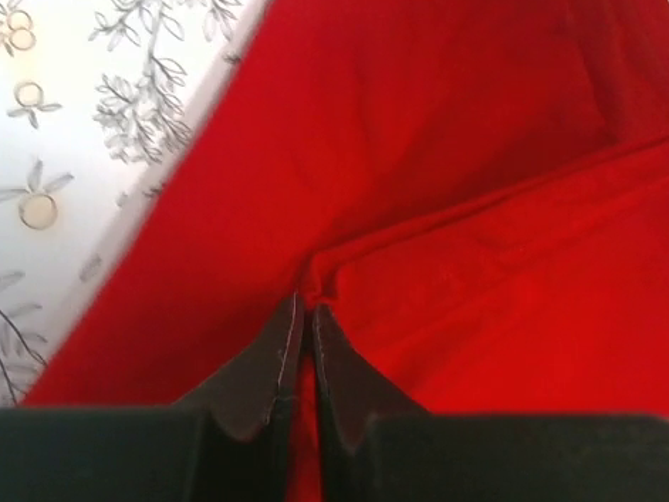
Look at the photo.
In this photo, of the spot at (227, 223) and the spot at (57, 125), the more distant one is the spot at (227, 223).
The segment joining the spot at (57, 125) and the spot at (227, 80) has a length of 5 centimetres.
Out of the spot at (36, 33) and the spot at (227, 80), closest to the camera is the spot at (36, 33).
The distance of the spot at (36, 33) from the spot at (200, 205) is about 6 centimetres.
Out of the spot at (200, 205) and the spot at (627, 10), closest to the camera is the spot at (200, 205).
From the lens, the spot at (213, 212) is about 15 centimetres away.
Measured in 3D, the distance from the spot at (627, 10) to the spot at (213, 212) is 18 centimetres.
